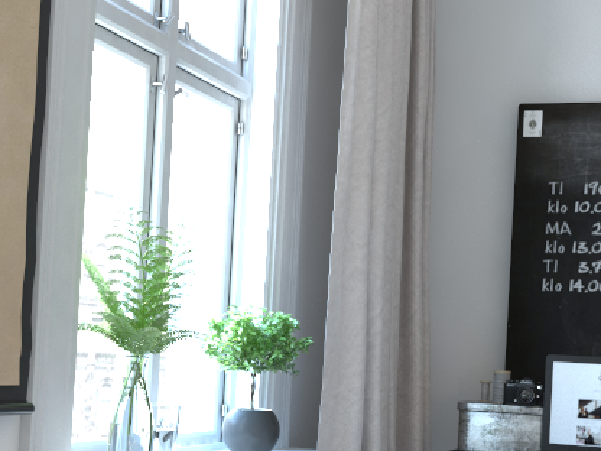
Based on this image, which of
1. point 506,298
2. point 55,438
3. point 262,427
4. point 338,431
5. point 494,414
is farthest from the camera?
point 506,298

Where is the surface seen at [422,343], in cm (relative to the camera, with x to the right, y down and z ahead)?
(39, 38, 408)

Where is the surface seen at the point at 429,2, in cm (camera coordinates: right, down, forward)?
(44, -75, 438)

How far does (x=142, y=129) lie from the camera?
10.4 ft

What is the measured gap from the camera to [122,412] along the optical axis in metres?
2.73

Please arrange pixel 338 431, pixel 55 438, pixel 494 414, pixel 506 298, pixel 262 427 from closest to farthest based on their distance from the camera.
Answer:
pixel 55 438 < pixel 262 427 < pixel 338 431 < pixel 494 414 < pixel 506 298

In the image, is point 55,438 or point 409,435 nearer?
point 55,438

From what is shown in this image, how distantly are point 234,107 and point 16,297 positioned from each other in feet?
4.63

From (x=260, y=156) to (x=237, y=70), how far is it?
25 cm

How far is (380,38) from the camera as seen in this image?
3.81m

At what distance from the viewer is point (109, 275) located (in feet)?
10.1

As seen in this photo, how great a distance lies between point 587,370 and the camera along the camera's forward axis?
12.5 feet

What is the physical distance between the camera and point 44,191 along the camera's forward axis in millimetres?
2522

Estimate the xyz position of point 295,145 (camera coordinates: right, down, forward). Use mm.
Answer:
(-14, -235, 3819)

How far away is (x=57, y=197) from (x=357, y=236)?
1.29 m

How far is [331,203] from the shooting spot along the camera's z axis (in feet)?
13.7

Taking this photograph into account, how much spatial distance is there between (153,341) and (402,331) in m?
1.50

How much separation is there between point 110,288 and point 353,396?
3.49ft

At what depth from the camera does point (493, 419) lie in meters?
3.91

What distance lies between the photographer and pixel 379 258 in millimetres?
3740

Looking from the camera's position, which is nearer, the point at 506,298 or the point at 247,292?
the point at 247,292

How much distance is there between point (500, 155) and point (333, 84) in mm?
644

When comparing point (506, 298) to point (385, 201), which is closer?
point (385, 201)
